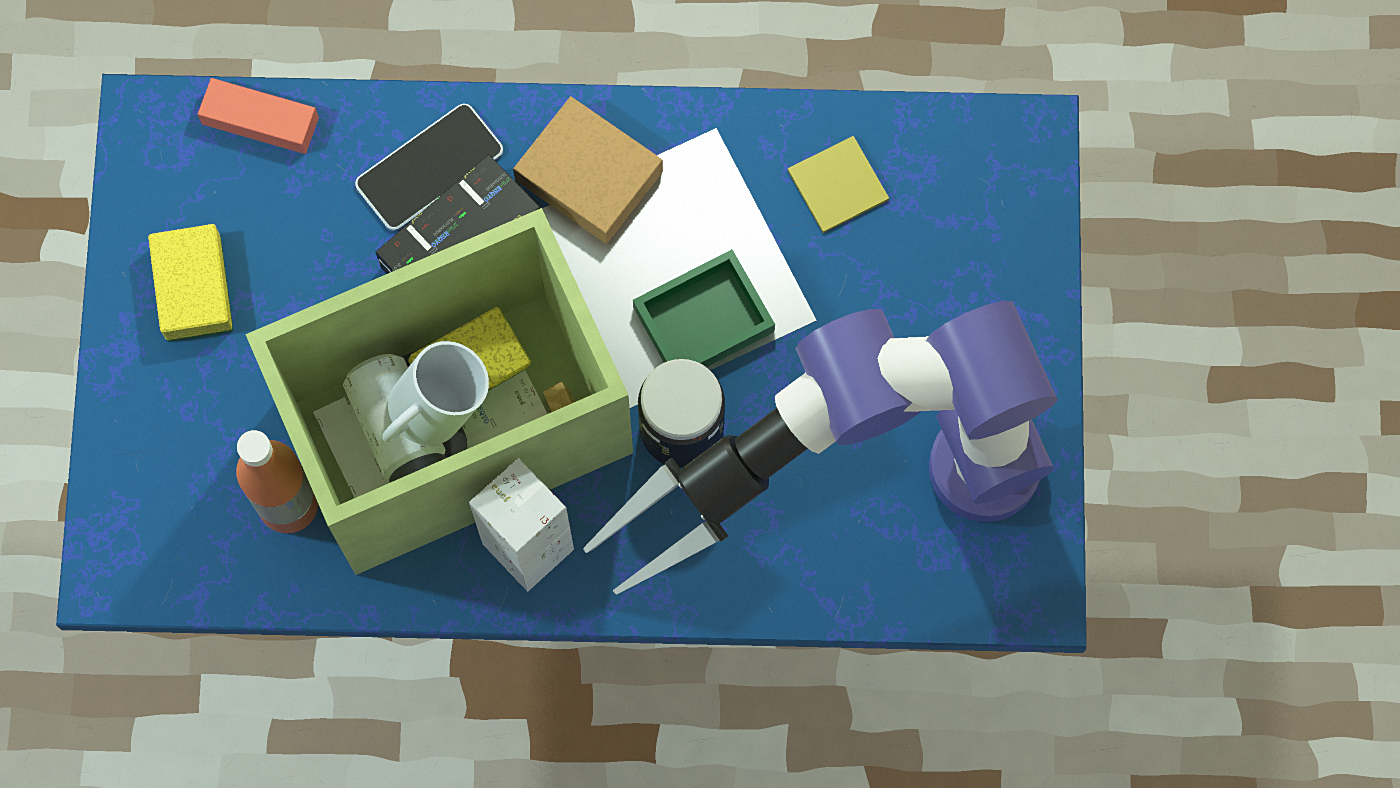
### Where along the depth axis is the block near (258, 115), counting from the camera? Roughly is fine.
2.9 metres

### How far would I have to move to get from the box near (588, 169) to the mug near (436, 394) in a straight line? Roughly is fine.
0.3 metres

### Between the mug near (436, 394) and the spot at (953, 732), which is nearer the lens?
the mug near (436, 394)

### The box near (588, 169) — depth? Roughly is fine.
2.9 metres

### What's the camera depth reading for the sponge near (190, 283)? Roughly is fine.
2.8 metres

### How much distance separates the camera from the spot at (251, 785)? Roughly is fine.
3.7 metres

